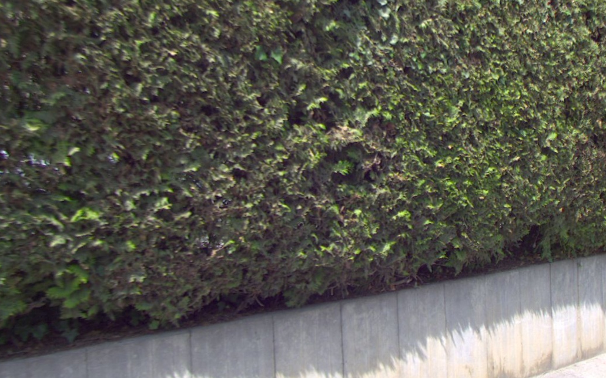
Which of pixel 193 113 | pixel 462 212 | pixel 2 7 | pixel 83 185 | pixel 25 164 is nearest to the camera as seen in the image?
pixel 2 7

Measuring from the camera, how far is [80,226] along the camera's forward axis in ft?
7.89

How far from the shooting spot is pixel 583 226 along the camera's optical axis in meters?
5.04

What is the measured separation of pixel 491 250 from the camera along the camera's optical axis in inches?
173

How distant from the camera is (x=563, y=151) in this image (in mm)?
4521

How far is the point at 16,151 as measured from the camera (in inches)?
88.2

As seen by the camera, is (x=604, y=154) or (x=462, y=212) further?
(x=604, y=154)

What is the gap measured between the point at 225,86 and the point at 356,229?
111cm

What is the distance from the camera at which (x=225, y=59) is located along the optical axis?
2636mm

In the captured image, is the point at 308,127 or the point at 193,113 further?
the point at 308,127

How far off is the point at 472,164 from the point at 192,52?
210 cm

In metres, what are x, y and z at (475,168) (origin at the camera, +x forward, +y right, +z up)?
(3.87, 1.16, 0.13)

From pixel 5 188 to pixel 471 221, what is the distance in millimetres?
2856

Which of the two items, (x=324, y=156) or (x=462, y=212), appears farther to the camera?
(x=462, y=212)

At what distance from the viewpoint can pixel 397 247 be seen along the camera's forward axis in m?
3.61

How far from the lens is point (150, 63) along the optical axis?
2.45 metres

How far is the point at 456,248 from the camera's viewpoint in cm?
403

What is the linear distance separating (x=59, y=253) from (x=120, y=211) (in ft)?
0.95

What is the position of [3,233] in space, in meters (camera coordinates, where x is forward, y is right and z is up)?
(2.28, -1.13, -0.17)

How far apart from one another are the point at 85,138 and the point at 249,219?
2.67 ft

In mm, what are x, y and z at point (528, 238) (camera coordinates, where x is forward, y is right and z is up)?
(5303, 2103, -439)

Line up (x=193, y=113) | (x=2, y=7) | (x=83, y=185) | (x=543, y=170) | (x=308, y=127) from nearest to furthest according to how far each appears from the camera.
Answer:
1. (x=2, y=7)
2. (x=83, y=185)
3. (x=193, y=113)
4. (x=308, y=127)
5. (x=543, y=170)

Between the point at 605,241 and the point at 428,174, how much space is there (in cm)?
293
